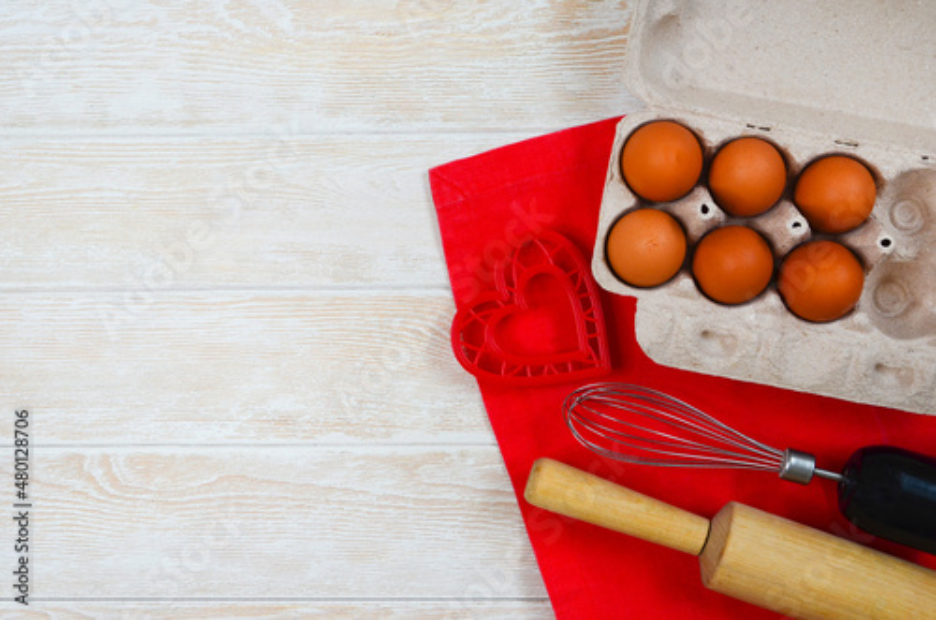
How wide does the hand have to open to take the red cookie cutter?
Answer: The red cookie cutter: about 3.4 inches.
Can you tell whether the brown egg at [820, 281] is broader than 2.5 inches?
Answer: No.
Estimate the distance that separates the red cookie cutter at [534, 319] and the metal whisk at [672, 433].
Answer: About 4.0 inches, straight-line.
